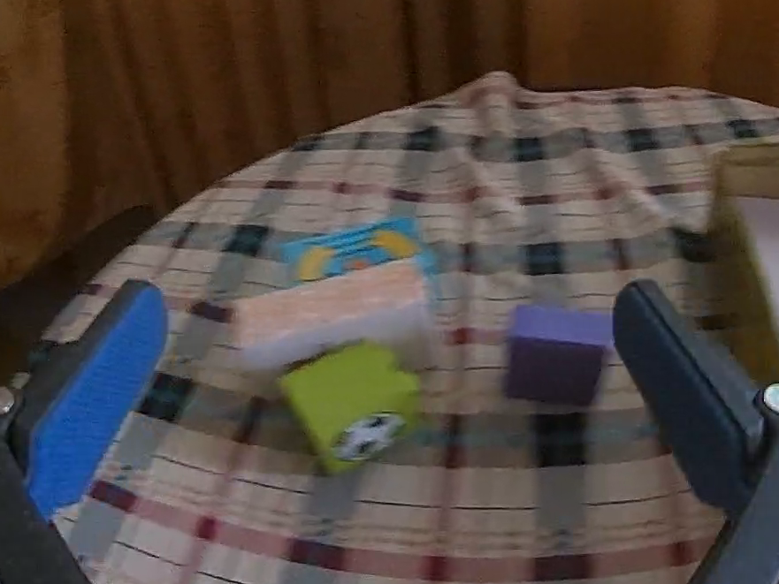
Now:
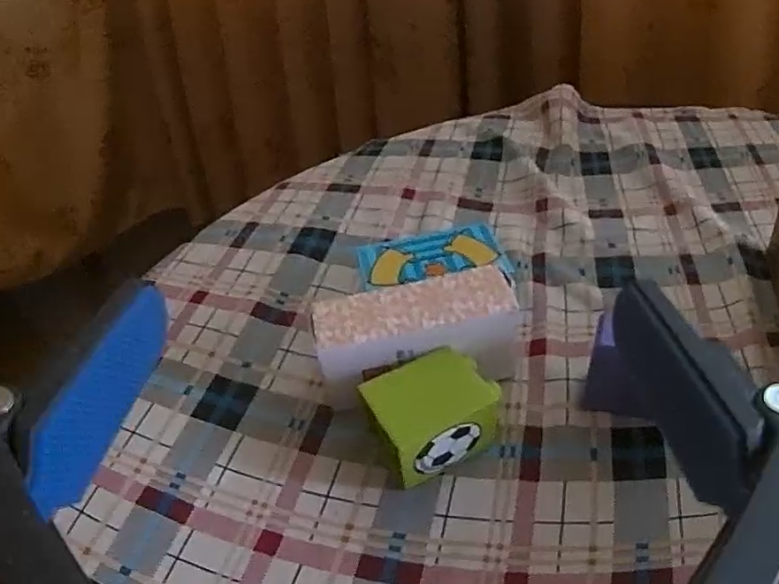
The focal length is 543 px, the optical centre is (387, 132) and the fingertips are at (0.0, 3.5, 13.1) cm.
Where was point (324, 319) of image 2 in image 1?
[247, 315]
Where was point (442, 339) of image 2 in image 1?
[359, 331]
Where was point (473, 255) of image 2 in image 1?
[394, 248]
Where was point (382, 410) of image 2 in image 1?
[303, 400]
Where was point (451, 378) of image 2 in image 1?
[368, 369]
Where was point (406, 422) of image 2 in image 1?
[326, 412]
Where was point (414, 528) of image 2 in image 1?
[340, 514]
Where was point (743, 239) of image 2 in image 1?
[677, 222]
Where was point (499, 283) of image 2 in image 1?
[415, 275]
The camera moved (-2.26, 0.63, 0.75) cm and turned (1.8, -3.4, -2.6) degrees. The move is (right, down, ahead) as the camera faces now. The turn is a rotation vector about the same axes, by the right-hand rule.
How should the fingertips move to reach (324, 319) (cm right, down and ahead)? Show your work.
Match in image 1: (247, 315)
Lens distortion: too large to triangulate
Estimated depth ≈ 19.1 cm
Right of the camera ≈ -2.4 cm
Down from the camera ≈ 6.9 cm
Offset = (right, down, depth) - fingertips = (-2.4, 6.9, 19.1) - (0.0, 3.5, 13.1) = (-2.4, 3.4, 6.0) cm
Would closing now pinch that exact spot? no
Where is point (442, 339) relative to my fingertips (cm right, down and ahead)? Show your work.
Match in image 1: (359, 331)
Lens distortion: too large to triangulate
Estimated depth ≈ 18.6 cm
Right of the camera ≈ 2.0 cm
Down from the camera ≈ 7.5 cm
Offset = (right, down, depth) - fingertips = (2.0, 7.5, 18.6) - (0.0, 3.5, 13.1) = (2.0, 4.0, 5.5) cm
Would closing now pinch that exact spot? no
